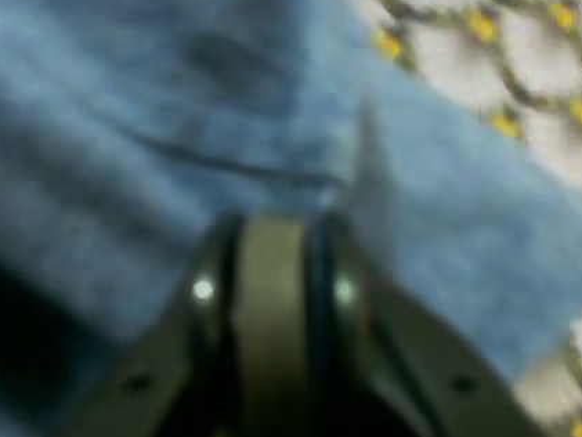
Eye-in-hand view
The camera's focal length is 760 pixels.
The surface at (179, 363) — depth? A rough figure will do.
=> about 9 centimetres
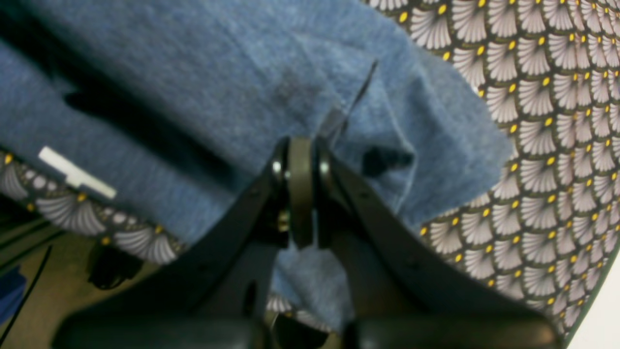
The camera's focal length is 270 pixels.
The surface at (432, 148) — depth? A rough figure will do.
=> about 14 centimetres
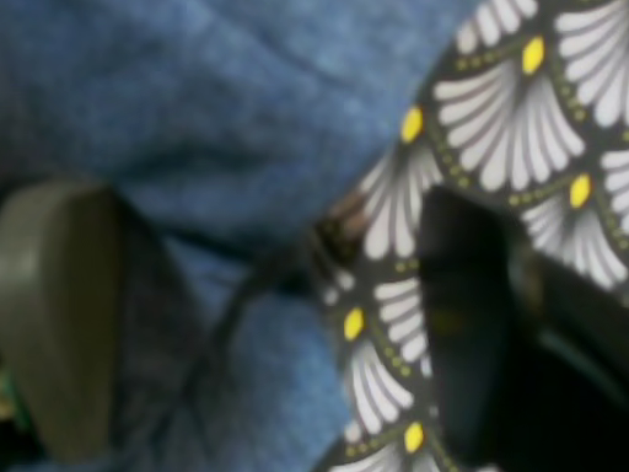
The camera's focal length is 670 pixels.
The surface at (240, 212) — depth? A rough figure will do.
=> about 10 centimetres
